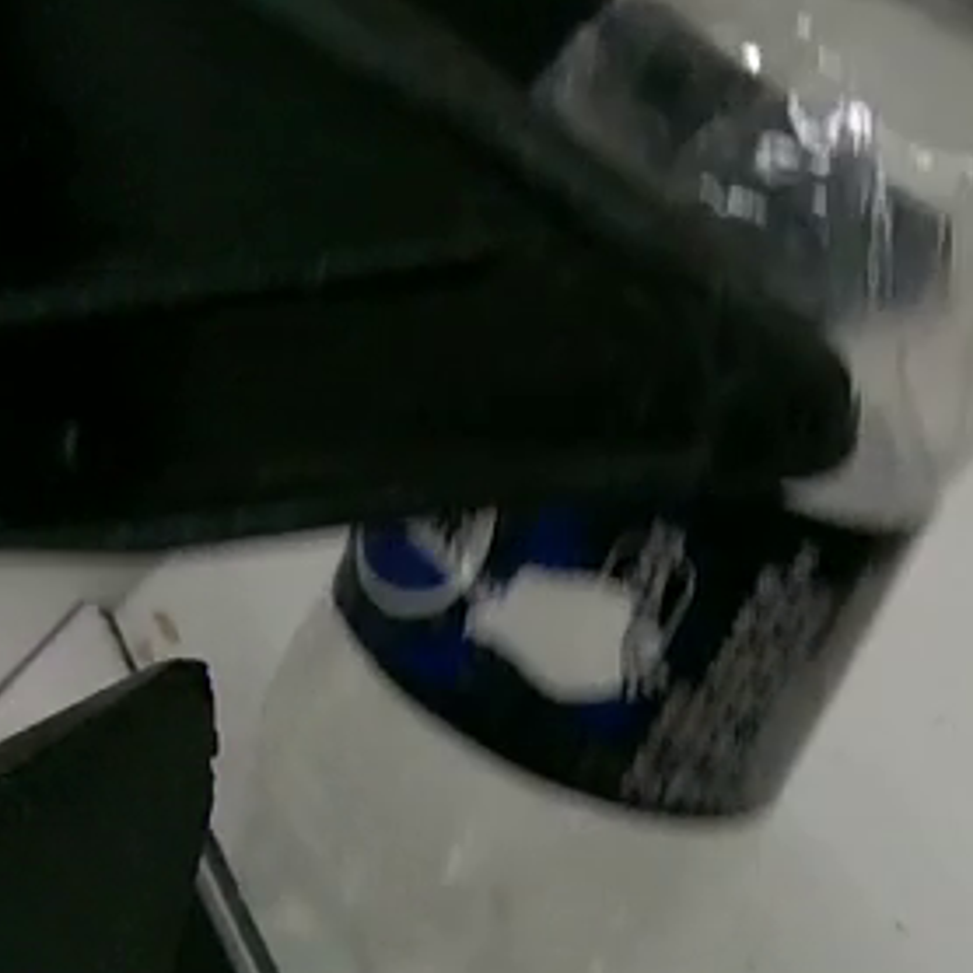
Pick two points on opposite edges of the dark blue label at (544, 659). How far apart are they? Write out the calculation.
Actual size ~ 5.0 cm
Opposite edges: (376, 659), (845, 659)
Size in pixels = 845 - 376 = 469 px
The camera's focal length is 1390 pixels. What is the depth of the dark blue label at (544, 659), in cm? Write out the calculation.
Distance = focal length * actual size / size in pixels = 1390 * 5.0 / 469 = 14.8 cm
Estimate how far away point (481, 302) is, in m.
0.12
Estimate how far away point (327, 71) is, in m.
0.12
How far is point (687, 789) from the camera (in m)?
0.15
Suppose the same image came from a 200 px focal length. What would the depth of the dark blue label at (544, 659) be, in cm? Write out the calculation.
Distance = focal length * actual size / size in pixels = 200 * 5.0 / 469 = 2.1 cm
